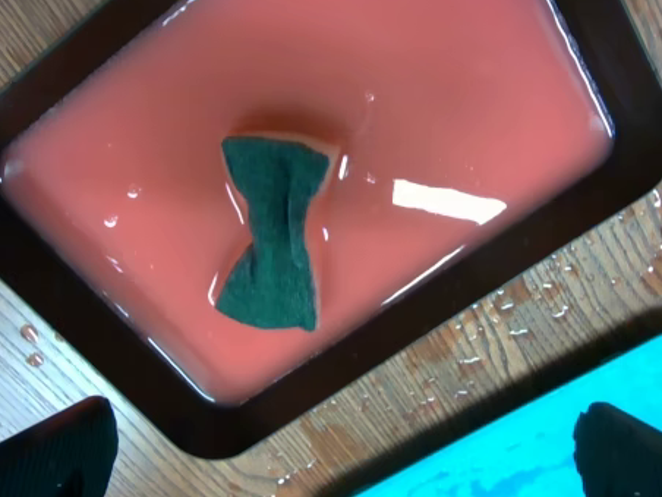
> What forward advance puts the fingertips level with the dark green sponge seen at (279, 167)?
0.127 m ahead.
> Could you tell me the side and height adjustment to line the gripper up with the dark green sponge seen at (279, 167)?
Approximately 0.028 m left and 0.016 m up.
